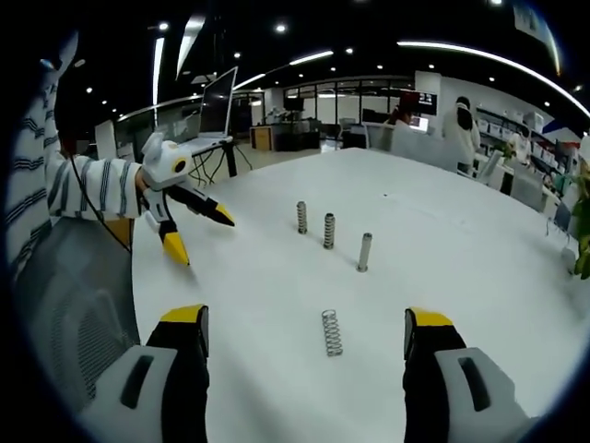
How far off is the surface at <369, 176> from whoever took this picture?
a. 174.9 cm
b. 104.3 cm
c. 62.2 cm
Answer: c.
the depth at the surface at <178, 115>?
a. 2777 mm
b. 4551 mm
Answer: b.
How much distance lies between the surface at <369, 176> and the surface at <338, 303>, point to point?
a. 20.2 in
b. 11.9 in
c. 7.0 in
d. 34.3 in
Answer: a.
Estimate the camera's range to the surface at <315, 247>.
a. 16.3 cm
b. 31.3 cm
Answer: b.
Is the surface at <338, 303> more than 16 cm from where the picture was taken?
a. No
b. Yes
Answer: b.
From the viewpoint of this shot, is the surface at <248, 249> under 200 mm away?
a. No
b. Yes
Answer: a.
